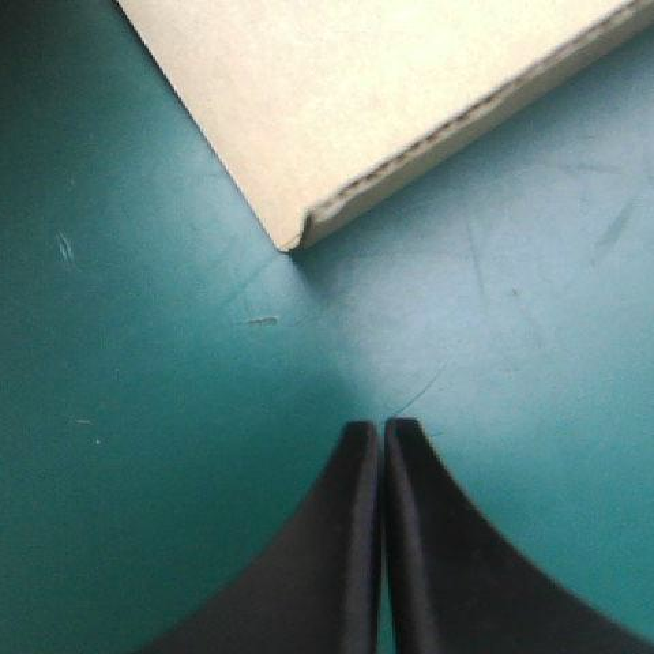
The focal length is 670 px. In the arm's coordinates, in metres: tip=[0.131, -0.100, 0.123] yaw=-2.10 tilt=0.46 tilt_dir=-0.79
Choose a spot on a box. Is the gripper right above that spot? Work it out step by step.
Box: at (356, 111)
Where the gripper would land: (356, 434)
Gap right in the image ≈ 0.002 m
Gap up in the image ≈ 0.084 m
Image right, in the arm's axes = (cos(yaw), sin(yaw)) = (cos(-2.10), sin(-2.10)) = (-0.505, -0.863)
Image up, in the arm's axes = (-sin(yaw), cos(yaw)) = (0.863, -0.505)
Move = gap right × image right + gap up × image up = 0.002 × (-0.505, -0.863) + 0.084 × (0.863, -0.505) = (0.071, -0.044) m
Goal = tip + move = (0.131, -0.100) + (0.071, -0.044) = (0.202, -0.144) m
Distance to move = √(0.071² + (-0.044)²) = 0.084 m
Lined up (within 0.02 m)? 0.084 ≥ 0.02, so no
